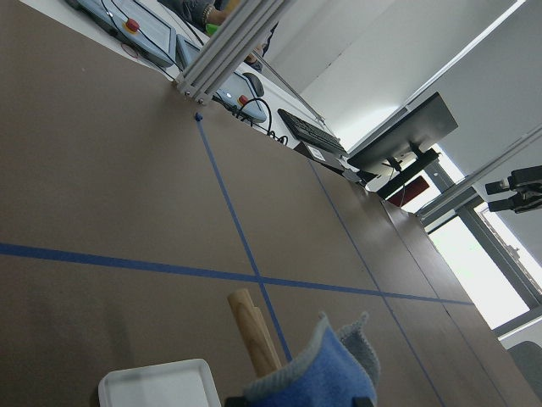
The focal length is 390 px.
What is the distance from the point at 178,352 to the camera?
36.8cm

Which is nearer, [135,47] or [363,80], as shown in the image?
[135,47]

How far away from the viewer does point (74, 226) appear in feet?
1.22

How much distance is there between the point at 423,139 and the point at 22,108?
4.042ft

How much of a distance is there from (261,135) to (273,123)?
1.569 ft

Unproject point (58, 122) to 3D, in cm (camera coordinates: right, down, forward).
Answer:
(-23.8, -9.3, 43.9)

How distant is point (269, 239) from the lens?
62.8cm

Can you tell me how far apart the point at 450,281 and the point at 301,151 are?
0.69 metres

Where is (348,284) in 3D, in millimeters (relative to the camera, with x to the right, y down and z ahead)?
(145, 148, 742)

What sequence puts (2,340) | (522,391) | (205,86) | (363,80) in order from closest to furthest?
(2,340) → (205,86) → (522,391) → (363,80)

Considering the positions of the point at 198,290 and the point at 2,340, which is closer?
the point at 2,340

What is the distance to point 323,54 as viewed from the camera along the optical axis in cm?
254.4

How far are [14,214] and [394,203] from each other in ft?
4.61

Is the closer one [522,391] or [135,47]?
[135,47]

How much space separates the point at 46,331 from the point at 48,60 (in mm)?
360

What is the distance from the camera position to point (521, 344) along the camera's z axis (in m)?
1.83

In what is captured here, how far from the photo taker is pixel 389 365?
0.66 m

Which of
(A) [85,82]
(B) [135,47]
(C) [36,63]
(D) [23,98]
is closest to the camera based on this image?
(D) [23,98]

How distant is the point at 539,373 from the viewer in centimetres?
173.0

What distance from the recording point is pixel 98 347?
315 millimetres

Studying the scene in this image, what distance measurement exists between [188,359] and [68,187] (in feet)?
0.68

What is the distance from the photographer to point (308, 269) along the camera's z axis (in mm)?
661

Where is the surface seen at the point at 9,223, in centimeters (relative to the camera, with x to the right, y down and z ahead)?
(-21.6, 1.5, 32.4)
